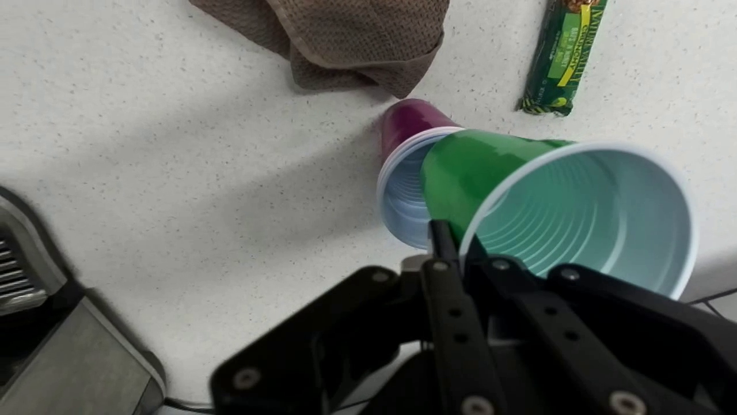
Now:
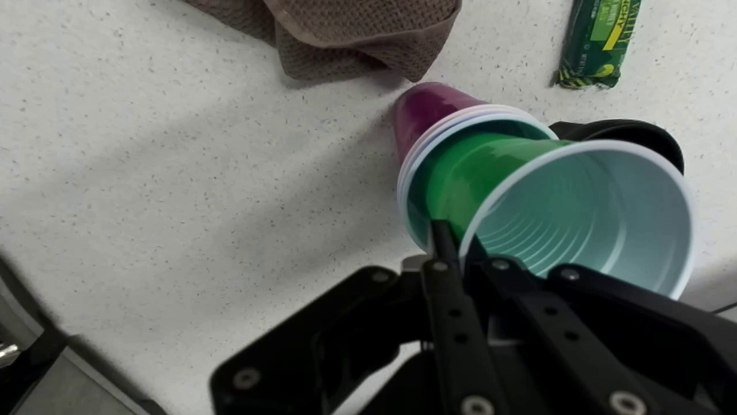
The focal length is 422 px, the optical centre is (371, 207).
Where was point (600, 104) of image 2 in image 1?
[556, 129]
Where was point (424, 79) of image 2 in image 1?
[409, 96]
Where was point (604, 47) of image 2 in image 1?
[559, 84]
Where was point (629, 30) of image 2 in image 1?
[579, 71]
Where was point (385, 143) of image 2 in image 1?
[373, 146]
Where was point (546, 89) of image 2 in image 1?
[511, 112]
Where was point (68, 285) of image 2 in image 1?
[90, 243]
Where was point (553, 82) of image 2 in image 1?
[517, 107]
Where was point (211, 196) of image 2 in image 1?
[222, 178]
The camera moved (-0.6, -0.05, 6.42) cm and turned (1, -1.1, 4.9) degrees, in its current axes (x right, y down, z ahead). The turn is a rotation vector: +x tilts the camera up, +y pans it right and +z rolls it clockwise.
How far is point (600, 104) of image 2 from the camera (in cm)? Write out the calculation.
Same point in image 1: (556, 129)
Lens distortion: small
With the camera's turn undone = (556, 129) rotated by (-1, 1.1, -4.9) degrees = (558, 120)
Parallax in x = 558 − 600 = -42 px
Pixels from centre = 558 − 371 = 187 px
Depth = (focal length × move right − pixels from centre × move ahead) / parallax = (422 × (-0.6) − 187 × 6.42) / (-42) = (-253.2 − 1200.54) / (-42) = -1453.74 / (-42) = 34.6 cm
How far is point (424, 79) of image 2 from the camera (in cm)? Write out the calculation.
Same point in image 1: (409, 96)
Lens distortion: small
With the camera's turn undone = (409, 96) rotated by (-1, 1.1, -4.9) degrees = (408, 100)
Parallax in y = 100 − 79 = 21 px
Pixels from centre = 100 − 207 = -107 px
Depth = (focal length × move down − pixels from centre × move ahead) / parallax = (422 × (-0.05) − (-107) × 6.42) / 21 = (-21.1 − (-686.94)) / 21 = 665.84 / 21 = 31.7 cm
